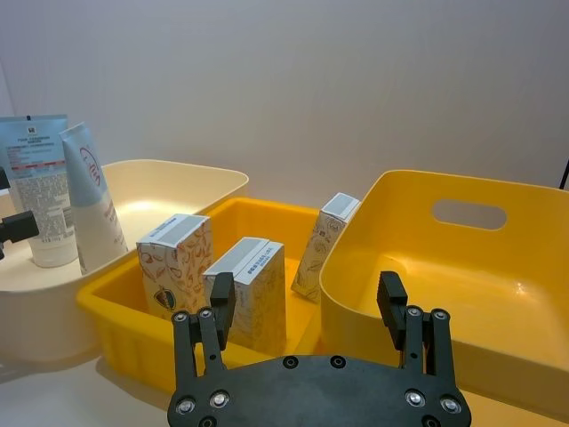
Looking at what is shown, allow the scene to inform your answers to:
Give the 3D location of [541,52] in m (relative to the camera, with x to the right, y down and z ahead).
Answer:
(0.274, -0.173, 0.372)

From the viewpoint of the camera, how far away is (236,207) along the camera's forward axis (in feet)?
1.464

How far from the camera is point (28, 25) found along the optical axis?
643 mm

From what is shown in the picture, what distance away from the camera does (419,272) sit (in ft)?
1.414

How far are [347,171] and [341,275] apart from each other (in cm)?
26.5

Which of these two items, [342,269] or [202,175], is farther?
[202,175]

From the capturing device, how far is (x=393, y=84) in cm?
44.0

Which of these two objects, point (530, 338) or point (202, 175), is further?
point (202, 175)

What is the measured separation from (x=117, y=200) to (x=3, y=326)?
349mm

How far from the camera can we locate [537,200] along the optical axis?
376mm

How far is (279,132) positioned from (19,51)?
1.874 ft

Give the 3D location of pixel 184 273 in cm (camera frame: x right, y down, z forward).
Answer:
(-8.1, 4.8, 27.7)

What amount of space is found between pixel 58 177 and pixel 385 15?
430 millimetres

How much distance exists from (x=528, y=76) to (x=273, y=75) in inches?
12.27

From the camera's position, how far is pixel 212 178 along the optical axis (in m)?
0.561

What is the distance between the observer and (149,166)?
0.597 metres

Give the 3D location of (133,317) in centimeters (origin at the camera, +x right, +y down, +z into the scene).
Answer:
(-10.3, 7.0, 23.4)

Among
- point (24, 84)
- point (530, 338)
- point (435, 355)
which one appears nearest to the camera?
point (435, 355)

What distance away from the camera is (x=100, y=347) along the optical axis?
0.968 feet

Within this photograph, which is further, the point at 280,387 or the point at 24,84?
the point at 24,84

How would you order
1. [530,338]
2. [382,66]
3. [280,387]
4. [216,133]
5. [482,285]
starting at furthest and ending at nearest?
[216,133]
[382,66]
[482,285]
[530,338]
[280,387]

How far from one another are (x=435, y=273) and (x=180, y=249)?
0.314 metres

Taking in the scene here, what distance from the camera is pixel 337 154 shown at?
1.643 feet
